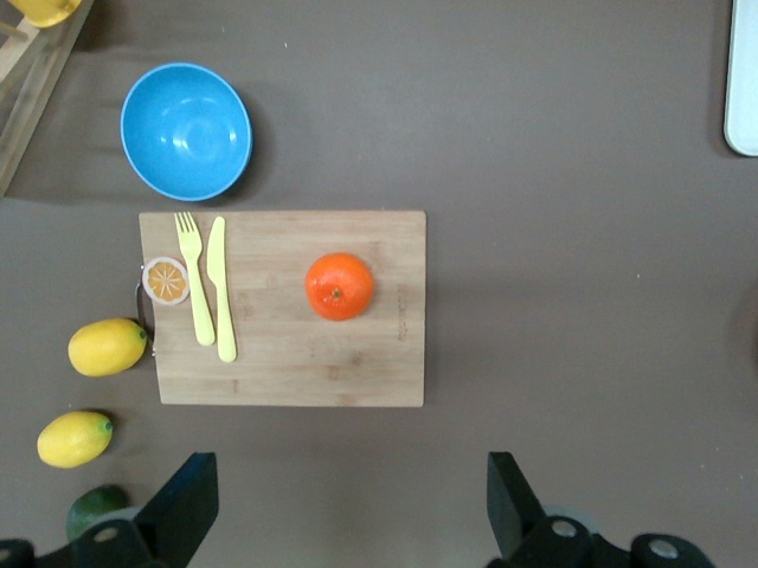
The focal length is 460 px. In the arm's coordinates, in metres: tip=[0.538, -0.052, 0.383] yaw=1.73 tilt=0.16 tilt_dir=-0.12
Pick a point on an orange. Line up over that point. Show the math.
Orange: at (340, 286)
Spot straight below the gripper: (387, 263)
Offset right in the image ≈ -0.048 m
Offset up in the image ≈ -0.013 m
Image right, in the arm's axes = (cos(yaw), sin(yaw)) = (cos(1.73), sin(1.73)) = (-0.159, 0.987)
Image up, in the arm's axes = (-sin(yaw), cos(yaw)) = (-0.987, -0.159)
Move = offset right × image right + offset up × image up = -0.048 × (-0.159, 0.987) + (-0.013) × (-0.987, -0.159) = (0.020, -0.045) m
Goal = tip + move = (0.538, -0.052) + (0.020, -0.045) = (0.558, -0.097) m
Distance to move = √(0.020² + (-0.045)²) = 0.049 m
Lined up before moving (within 0.02 m)? 0.049 ≥ 0.02, so no
